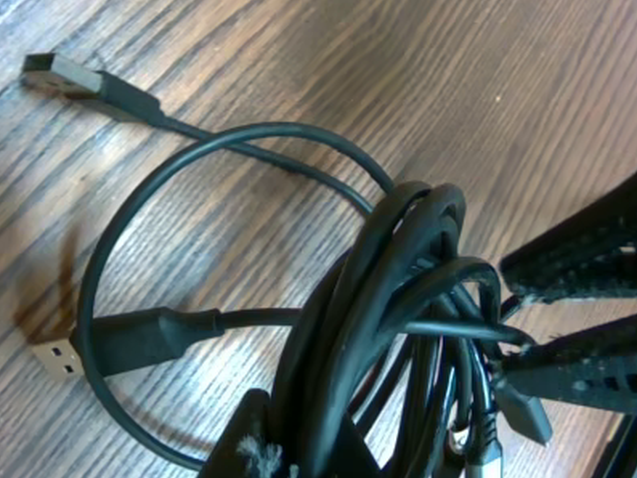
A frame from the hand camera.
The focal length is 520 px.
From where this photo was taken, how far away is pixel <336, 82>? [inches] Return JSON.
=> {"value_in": 7.0}
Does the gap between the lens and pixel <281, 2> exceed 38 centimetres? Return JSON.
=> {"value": false}
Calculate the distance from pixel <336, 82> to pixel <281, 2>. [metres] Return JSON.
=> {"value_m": 0.031}
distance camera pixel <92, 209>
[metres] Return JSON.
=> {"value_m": 0.140}
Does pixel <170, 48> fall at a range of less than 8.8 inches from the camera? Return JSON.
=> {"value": true}
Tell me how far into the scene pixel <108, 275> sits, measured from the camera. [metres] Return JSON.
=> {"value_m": 0.145}
